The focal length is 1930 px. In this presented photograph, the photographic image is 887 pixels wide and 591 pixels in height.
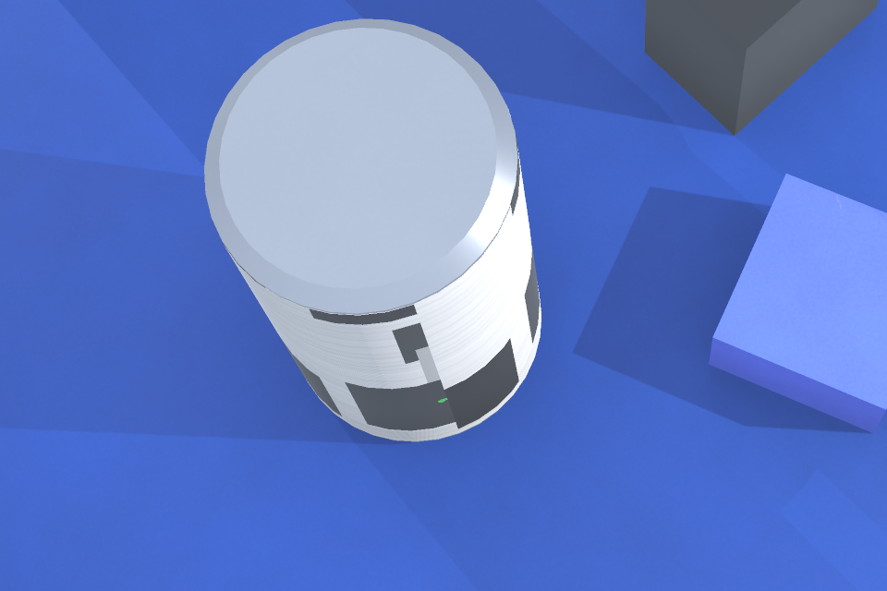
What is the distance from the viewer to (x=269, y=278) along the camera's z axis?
395 millimetres

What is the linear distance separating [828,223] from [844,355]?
0.035 m

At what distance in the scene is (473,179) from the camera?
39.4cm

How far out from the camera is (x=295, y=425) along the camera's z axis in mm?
509

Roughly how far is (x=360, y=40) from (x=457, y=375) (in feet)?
0.289

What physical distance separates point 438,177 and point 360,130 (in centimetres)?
2.0

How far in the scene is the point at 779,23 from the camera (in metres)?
0.473

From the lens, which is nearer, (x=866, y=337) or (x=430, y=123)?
(x=430, y=123)

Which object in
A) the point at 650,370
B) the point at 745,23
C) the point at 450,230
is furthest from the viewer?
the point at 650,370

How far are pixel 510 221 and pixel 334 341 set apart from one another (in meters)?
0.047

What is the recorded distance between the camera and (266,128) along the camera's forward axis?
1.319ft

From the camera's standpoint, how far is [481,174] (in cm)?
39.5

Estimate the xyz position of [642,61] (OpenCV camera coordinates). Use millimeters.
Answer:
(55, -65, 531)

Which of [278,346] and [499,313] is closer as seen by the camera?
[499,313]

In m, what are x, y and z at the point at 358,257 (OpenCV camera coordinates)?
(-0.017, -0.008, 0.392)

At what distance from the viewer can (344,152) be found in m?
0.399

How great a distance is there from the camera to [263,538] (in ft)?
1.642

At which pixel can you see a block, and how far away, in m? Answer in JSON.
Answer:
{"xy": [813, 306], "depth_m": 0.480}
